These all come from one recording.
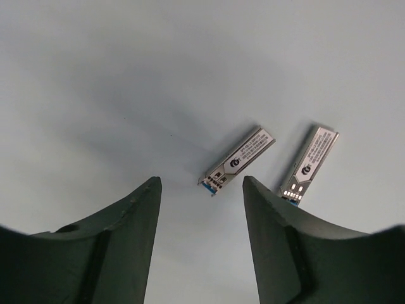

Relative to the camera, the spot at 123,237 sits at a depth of 83 millimeters.
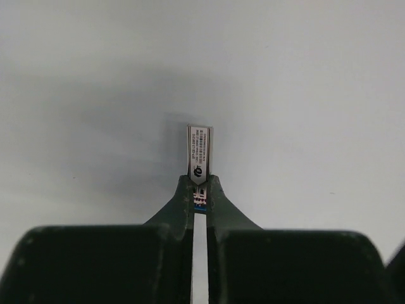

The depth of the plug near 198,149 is 141 millimeters.
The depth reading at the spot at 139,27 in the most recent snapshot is 121 millimeters.
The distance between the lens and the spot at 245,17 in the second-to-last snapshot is 125 millimeters.
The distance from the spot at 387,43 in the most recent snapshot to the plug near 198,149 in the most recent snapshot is 106 millimeters.
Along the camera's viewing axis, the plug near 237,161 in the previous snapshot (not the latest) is 157 millimeters out.
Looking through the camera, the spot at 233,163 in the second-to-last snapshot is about 158 millimeters away.
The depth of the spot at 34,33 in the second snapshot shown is 126 millimeters.
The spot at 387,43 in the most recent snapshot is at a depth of 117 millimeters.
